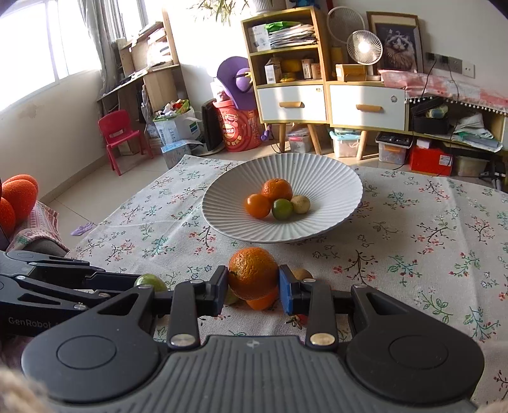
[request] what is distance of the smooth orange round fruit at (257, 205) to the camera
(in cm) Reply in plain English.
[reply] The range from the camera to the smooth orange round fruit at (257, 205) is 29.8 cm.
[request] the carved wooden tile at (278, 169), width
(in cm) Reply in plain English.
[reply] The camera can't see the carved wooden tile from here.
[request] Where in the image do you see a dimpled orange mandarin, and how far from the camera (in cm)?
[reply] (253, 273), 13.6 cm
